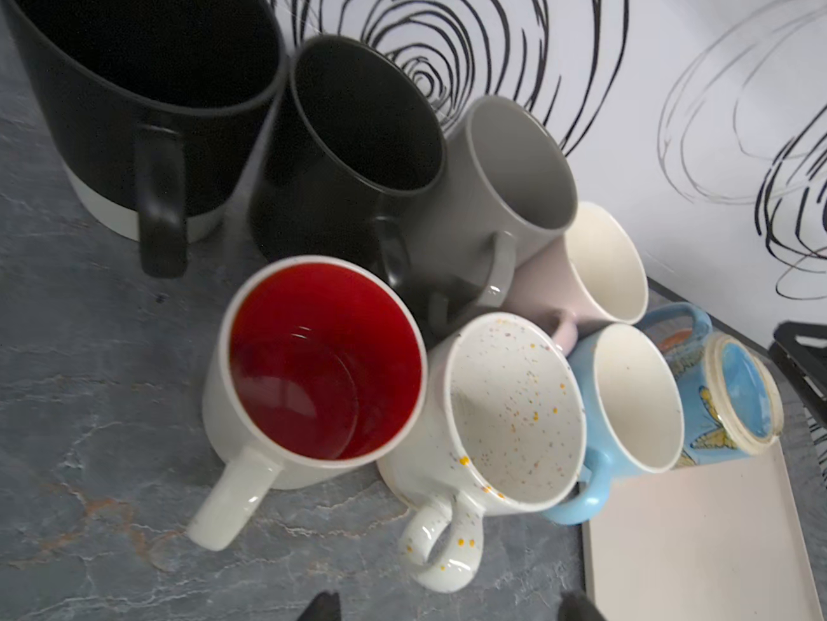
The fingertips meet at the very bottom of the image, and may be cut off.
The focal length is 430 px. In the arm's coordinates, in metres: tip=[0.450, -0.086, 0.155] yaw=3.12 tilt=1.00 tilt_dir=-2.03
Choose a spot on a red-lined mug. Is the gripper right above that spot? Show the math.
Red-lined mug: at (321, 368)
Spot straight below the gripper: (278, 587)
Error right in the picture ~ 0.006 m
Error up in the picture ~ 0.105 m
Picture right, in the arm's axes = (cos(yaw), sin(yaw)) = (cos(3.12), sin(3.12)) = (-1.000, 0.022)
Picture up, in the arm's axes = (-sin(yaw), cos(yaw)) = (-0.022, -1.000)
Move = error right * picture right + error up * picture up = 0.006 * (-1.000, 0.022) + 0.105 * (-0.022, -1.000) = (-0.008, -0.105) m
Goal = tip + move = (0.450, -0.086) + (-0.008, -0.105) = (0.442, -0.191) m
Length of the move = sqrt((-0.008)**2 + (-0.105)**2) = 0.105 m
Lined up (within 0.02 m)? 0.105 >= 0.02, so no
